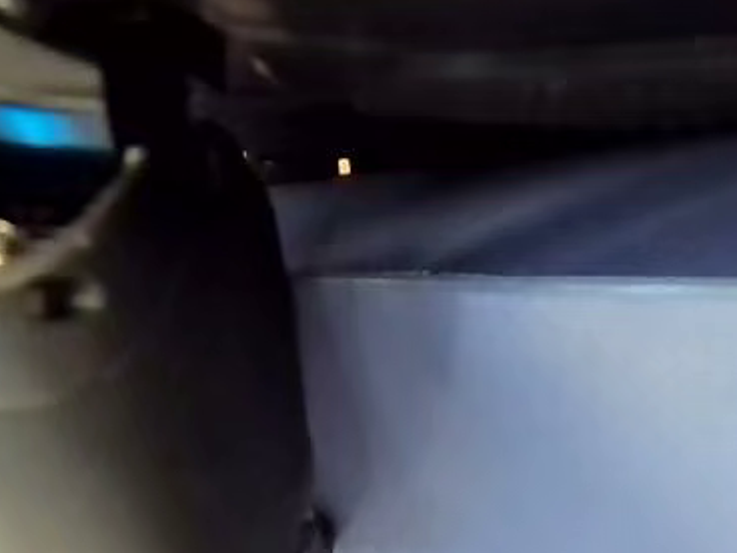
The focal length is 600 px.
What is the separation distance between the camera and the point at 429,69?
62 mm

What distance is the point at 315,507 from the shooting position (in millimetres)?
75

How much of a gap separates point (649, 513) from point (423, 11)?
5.4cm

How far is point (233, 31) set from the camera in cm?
5.5

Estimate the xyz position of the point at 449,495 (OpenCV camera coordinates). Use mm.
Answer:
(10, 26, 70)

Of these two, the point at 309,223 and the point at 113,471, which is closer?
the point at 113,471

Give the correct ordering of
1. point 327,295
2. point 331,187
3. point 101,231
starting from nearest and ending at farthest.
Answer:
point 101,231 → point 327,295 → point 331,187

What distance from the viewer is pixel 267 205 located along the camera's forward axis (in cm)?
6.7

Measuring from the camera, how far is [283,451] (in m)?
0.07

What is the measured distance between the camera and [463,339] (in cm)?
6.2

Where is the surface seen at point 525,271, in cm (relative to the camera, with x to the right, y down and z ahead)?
(1.6, -0.1, 5.9)

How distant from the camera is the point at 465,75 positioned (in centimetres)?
6.3

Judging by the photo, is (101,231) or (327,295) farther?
(327,295)

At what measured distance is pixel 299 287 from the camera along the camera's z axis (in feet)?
0.23

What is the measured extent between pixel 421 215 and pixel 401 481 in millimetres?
34

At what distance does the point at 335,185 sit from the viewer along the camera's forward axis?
0.10 m

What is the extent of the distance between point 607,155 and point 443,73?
0.03m

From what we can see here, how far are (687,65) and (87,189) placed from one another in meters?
0.06

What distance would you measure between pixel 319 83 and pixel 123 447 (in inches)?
1.49

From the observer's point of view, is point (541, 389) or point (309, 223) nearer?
point (541, 389)

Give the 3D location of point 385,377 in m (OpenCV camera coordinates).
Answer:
(0.002, 0.012, 0.068)

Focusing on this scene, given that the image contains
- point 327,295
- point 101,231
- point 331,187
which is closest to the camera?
point 101,231

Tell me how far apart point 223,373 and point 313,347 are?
1.7cm
